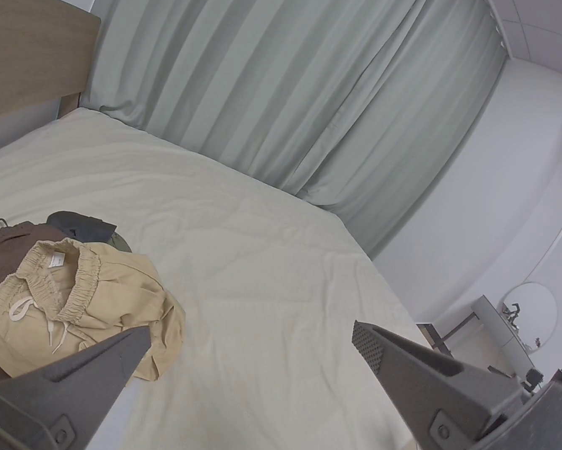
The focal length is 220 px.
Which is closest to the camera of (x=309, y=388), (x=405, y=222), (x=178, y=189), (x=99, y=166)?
(x=309, y=388)

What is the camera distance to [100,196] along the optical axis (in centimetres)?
47.7

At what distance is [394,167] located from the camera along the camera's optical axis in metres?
1.704

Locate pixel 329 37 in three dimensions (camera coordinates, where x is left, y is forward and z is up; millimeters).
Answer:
(-311, 989, 1046)

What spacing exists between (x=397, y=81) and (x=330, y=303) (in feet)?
4.866

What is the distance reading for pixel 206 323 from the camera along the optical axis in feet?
1.395

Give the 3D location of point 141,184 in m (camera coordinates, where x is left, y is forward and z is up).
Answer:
(0.467, 0.631, 0.136)

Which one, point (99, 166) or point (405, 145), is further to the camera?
point (405, 145)

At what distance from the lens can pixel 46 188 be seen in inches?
13.96

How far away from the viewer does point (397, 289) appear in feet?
6.742

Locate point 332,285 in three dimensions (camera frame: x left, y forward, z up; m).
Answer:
(-0.211, 0.871, -0.243)

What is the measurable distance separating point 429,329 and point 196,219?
252.1 centimetres

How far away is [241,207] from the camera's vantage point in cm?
94.6

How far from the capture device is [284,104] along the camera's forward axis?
3.854 ft

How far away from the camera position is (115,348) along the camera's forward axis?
0.061m

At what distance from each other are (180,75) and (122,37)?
358 millimetres

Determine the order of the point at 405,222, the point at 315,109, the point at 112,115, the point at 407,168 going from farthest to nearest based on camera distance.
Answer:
the point at 405,222 > the point at 407,168 > the point at 315,109 > the point at 112,115

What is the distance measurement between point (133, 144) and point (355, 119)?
4.338ft

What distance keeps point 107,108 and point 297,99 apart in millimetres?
1071

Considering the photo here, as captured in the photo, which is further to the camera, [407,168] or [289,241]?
[407,168]

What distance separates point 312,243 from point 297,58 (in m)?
1.025

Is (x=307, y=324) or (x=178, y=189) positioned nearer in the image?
(x=307, y=324)

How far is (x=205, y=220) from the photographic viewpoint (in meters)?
0.705
